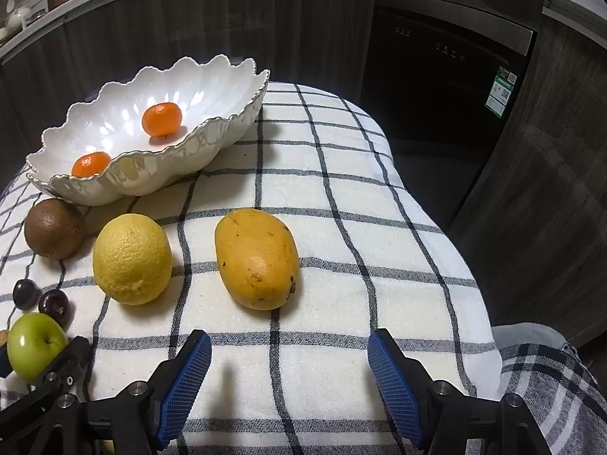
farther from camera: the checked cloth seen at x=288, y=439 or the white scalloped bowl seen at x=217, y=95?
The white scalloped bowl.
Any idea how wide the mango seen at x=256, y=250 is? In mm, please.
It measures about 46 millimeters.
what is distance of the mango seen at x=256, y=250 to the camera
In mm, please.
It's 148 millimeters away.
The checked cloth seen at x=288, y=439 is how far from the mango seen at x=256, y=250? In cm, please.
Approximately 10.5 centimeters.
